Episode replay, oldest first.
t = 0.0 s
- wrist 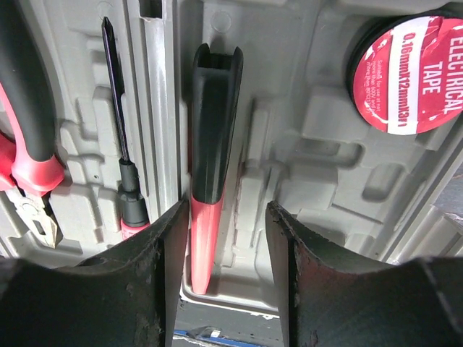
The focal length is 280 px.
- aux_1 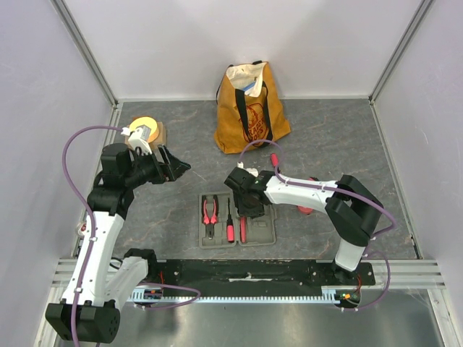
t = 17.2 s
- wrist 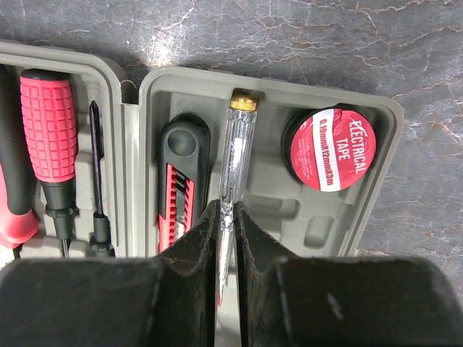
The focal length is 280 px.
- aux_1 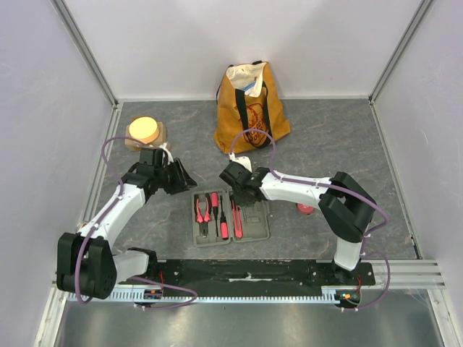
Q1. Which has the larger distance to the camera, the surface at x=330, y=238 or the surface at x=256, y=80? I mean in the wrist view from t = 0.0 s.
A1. The surface at x=330, y=238.

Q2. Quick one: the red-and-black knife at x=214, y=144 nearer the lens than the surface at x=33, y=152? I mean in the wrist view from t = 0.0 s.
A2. Yes.

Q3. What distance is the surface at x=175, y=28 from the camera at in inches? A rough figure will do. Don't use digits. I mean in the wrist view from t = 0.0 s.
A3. Four inches.

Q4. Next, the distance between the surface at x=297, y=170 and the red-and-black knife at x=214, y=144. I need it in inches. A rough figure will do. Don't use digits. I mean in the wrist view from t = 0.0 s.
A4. Two inches.

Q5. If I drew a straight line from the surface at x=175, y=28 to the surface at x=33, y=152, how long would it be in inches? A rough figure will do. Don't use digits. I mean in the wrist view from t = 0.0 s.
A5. Four inches.

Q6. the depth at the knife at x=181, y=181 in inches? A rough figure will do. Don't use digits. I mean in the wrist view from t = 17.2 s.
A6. Six inches.

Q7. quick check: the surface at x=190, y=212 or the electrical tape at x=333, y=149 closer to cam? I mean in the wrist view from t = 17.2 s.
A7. The electrical tape at x=333, y=149.

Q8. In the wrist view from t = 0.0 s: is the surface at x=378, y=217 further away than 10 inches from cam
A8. No.

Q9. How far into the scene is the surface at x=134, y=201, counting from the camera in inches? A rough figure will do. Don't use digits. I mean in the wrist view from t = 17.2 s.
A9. Six inches.

